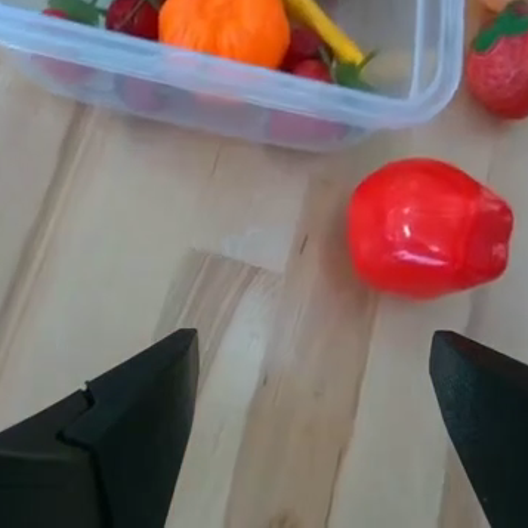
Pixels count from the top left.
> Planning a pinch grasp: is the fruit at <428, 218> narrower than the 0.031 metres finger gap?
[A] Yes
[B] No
[B]
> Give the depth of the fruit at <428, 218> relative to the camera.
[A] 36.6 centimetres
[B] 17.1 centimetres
[B]
